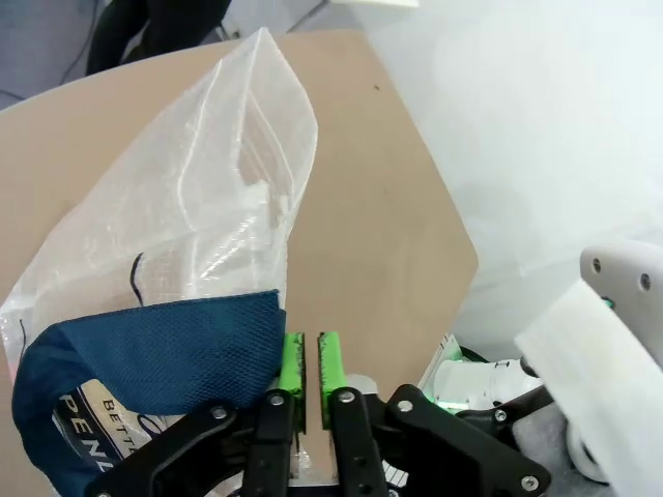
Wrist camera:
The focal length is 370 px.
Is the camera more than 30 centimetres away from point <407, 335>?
Yes

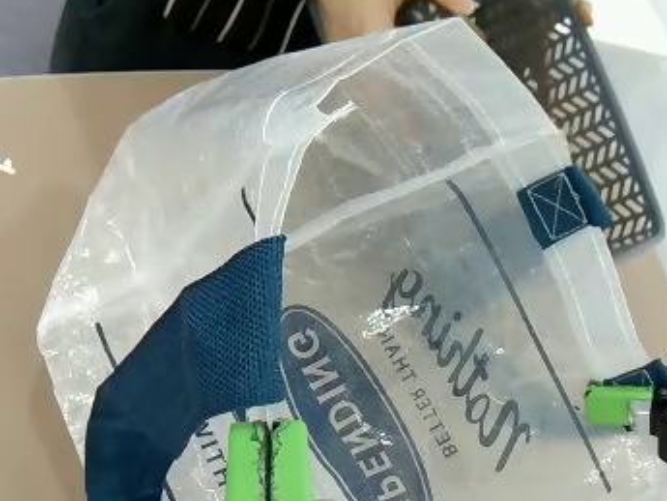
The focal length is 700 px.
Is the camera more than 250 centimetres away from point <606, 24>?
No

